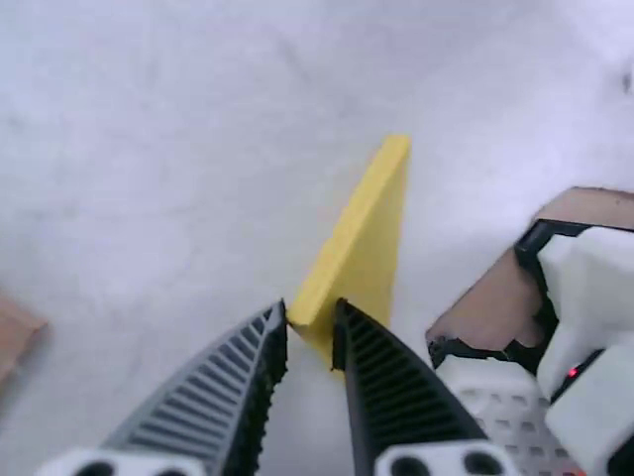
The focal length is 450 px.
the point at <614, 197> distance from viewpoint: 5.7 in.
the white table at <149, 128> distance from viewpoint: 5.4 in.
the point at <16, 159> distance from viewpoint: 5.5 in.
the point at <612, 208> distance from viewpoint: 5.7 in.
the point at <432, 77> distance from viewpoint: 5.4 in.
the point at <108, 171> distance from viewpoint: 5.5 in.
